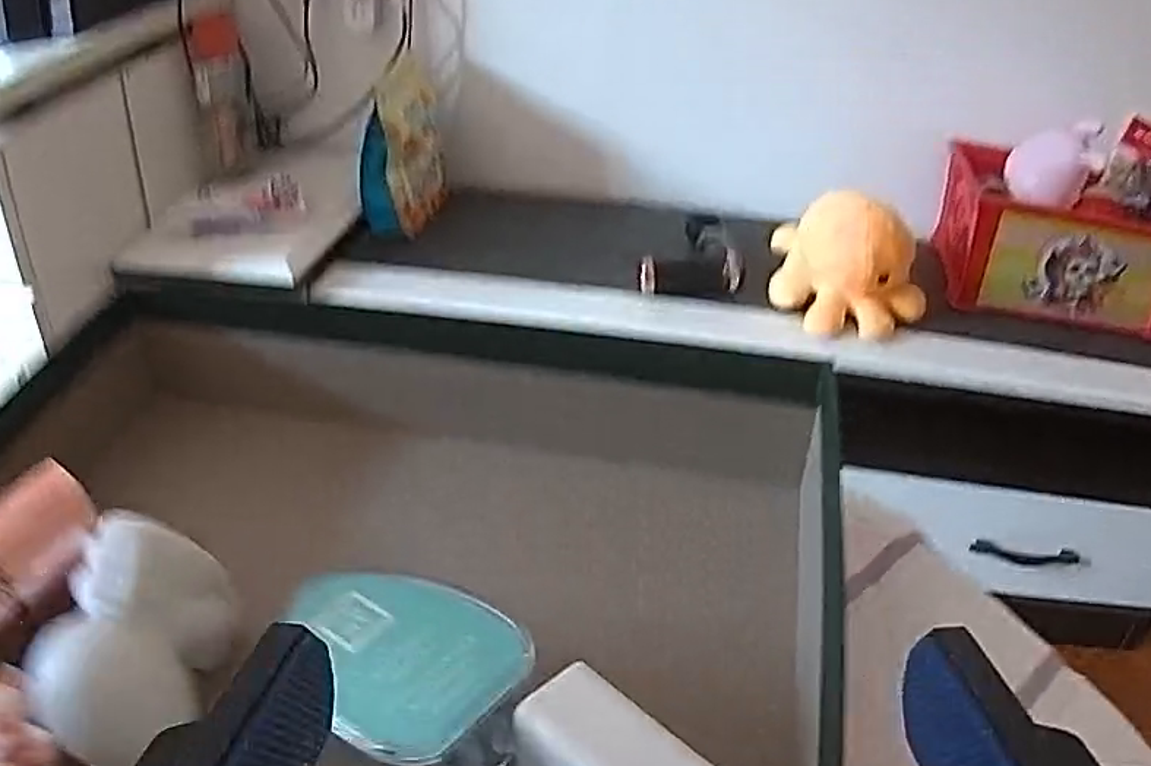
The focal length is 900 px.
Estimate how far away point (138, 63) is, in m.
1.037
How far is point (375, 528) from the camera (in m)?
0.298
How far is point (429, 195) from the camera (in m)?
1.235
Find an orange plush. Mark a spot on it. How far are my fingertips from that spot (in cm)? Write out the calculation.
Where the fingertips would meet: at (620, 655), depth ≈ 12.9 cm
Orange plush: at (844, 253), depth ≈ 100.9 cm
Ahead = object depth − fingertip depth = 100.9 − 12.9 = 88.0 cm
Right of the fingertips ≈ 26.7 cm
Down from the fingertips ≈ -21.3 cm
Total distance = √(ahead² + right² + down²) = √(88.0² + 26.7² + (-21.3)²) = 94.4 cm
